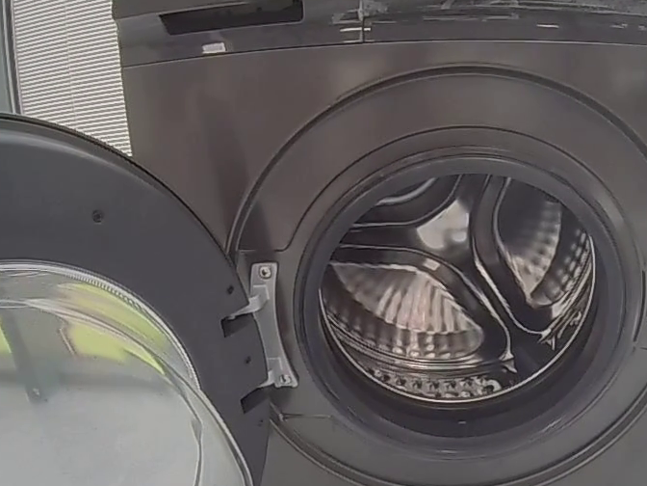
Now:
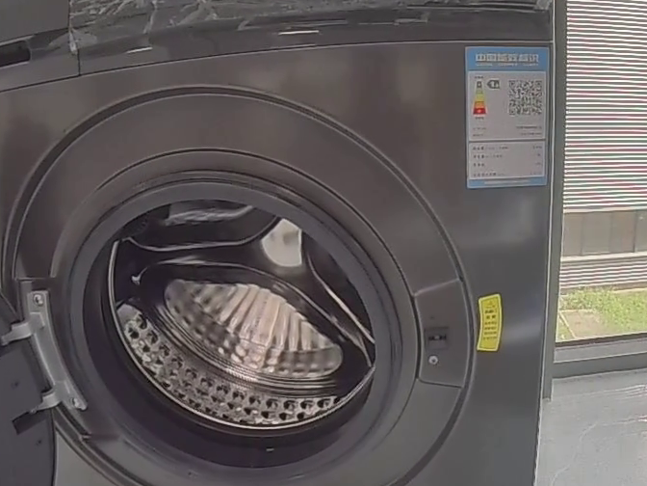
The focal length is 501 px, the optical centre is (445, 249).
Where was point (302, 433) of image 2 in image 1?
[495, 405]
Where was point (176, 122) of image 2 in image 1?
[462, 98]
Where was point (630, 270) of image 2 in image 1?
out of view
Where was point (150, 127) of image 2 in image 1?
[434, 101]
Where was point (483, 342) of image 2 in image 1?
out of view
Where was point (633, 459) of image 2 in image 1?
out of view
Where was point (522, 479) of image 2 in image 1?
out of view
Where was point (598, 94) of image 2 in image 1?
out of view
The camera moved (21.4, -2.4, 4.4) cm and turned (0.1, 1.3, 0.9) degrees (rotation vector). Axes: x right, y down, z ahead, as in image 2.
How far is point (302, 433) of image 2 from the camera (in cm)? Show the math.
In image 1: (495, 405)
Lens distortion: too large to triangulate
Estimated depth: about 52.6 cm
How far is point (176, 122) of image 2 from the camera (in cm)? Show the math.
In image 1: (462, 98)
Lens distortion: too large to triangulate
Estimated depth: about 35.8 cm
